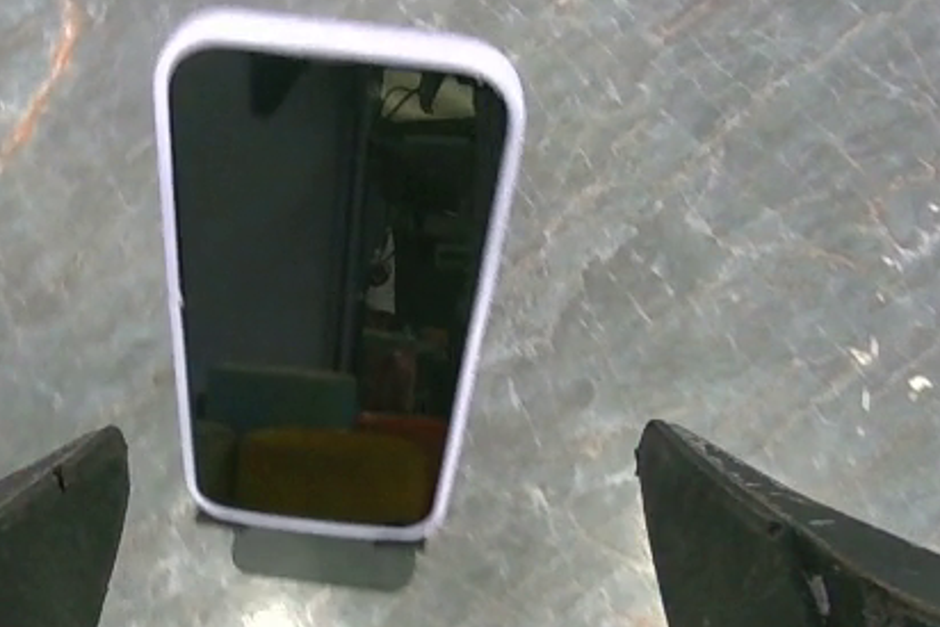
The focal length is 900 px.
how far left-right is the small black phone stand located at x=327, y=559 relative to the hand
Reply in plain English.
From here, 0.9in to the left.
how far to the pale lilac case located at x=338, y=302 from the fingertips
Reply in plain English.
Around 2.7in, I'd say.
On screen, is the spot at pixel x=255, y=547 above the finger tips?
No.
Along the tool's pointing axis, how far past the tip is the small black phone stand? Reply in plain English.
Close to 2.8in.
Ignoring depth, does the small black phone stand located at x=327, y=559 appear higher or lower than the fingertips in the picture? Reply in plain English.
The small black phone stand located at x=327, y=559 is lower in the picture.
